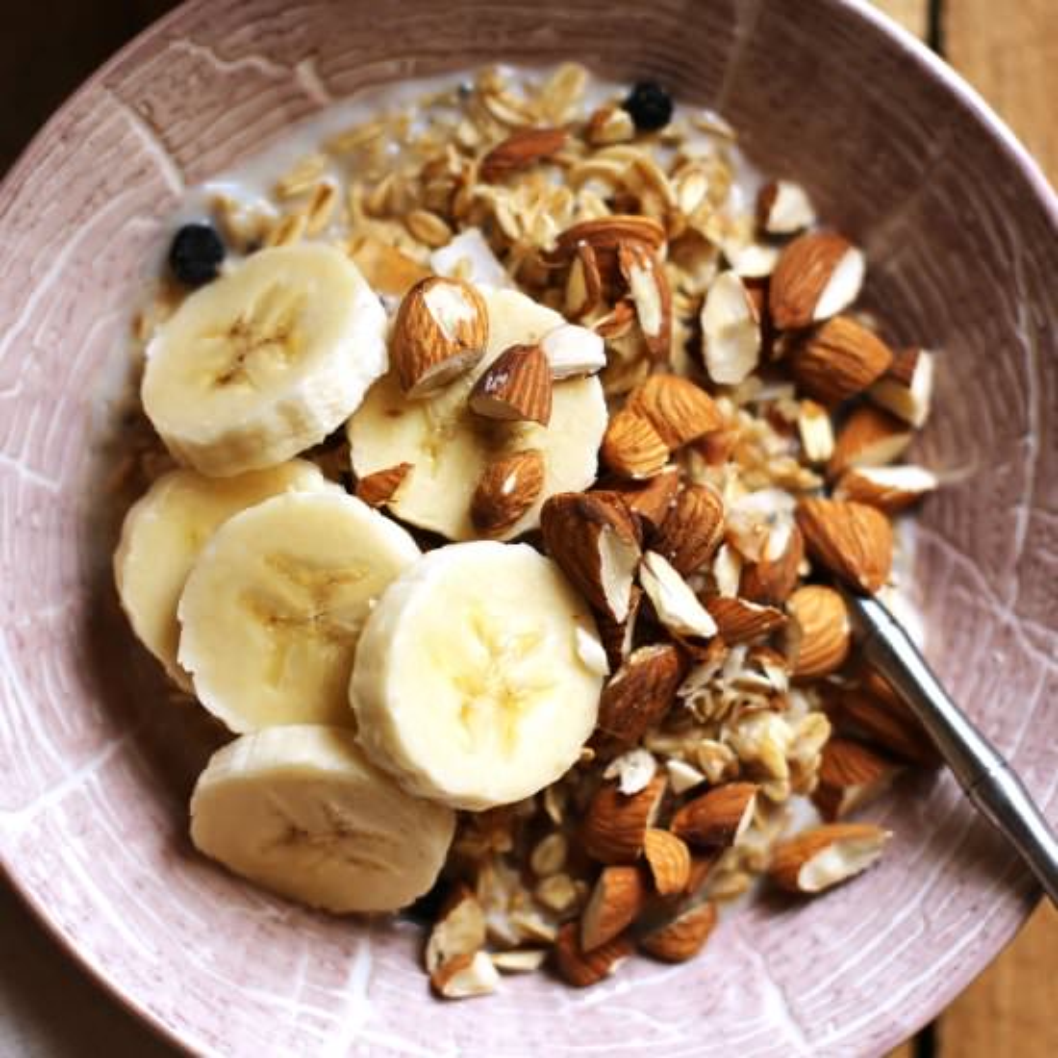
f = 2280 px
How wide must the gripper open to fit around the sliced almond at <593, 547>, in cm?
I'd say 1 cm.

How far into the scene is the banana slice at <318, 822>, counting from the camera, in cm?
That's 28 cm.

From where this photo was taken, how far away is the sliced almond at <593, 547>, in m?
It's roughly 0.27 m from the lens.

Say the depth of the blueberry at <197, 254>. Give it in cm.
It's 29 cm away.

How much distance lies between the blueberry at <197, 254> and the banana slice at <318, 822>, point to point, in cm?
Close to 7 cm.

